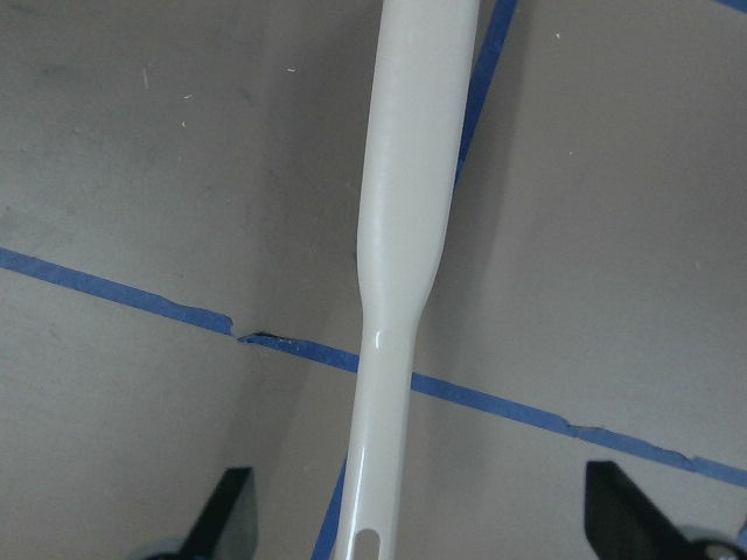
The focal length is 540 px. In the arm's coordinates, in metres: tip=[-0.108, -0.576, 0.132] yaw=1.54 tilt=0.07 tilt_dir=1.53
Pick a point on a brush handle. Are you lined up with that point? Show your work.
Brush handle: at (426, 37)
Where the gripper would land: (395, 403)
Error right in the image ≈ 0.015 m
Error up in the image ≈ 0.149 m
Image right, in the arm's axes = (cos(yaw), sin(yaw)) = (cos(1.54), sin(1.54)) = (0.031, 1.000)
Image up, in the arm's axes = (-sin(yaw), cos(yaw)) = (-1.000, 0.031)
Move = error right * image right + error up * image up = 0.015 * (0.031, 1.000) + 0.149 * (-1.000, 0.031) = (-0.149, 0.020) m
Goal = tip + move = (-0.108, -0.576) + (-0.149, 0.020) = (-0.257, -0.556) m
Distance to move = sqrt((-0.149)^2 + 0.020^2) = 0.150 m
Lined up (within 0.02 m)? 0.150 >= 0.02, so no
